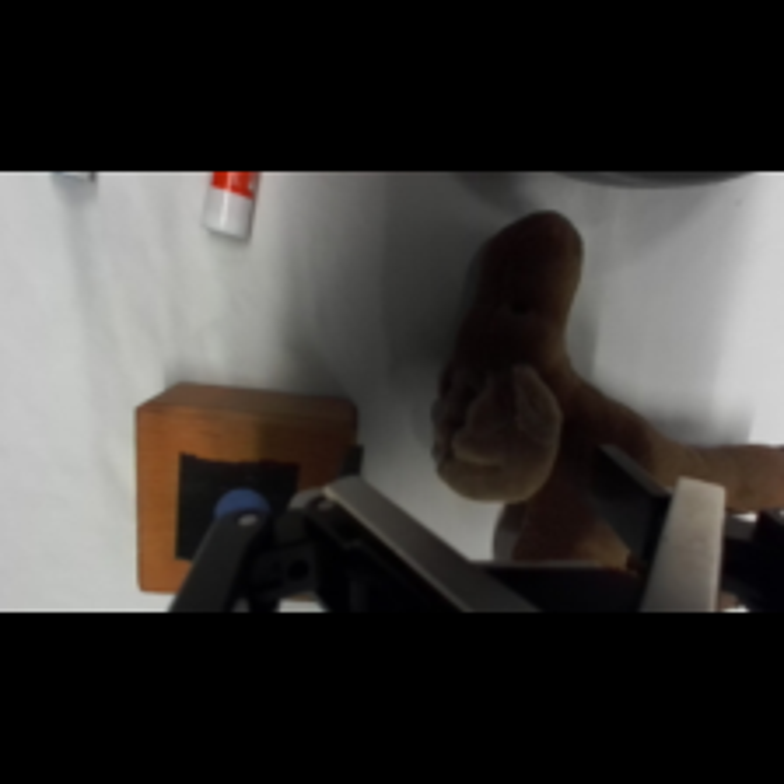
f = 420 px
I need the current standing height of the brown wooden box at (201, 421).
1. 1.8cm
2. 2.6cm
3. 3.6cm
3
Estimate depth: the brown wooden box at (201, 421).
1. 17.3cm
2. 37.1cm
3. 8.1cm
1
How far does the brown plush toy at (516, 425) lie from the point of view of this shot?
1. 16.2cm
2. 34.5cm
1
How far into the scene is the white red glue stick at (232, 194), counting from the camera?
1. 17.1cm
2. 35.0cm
1
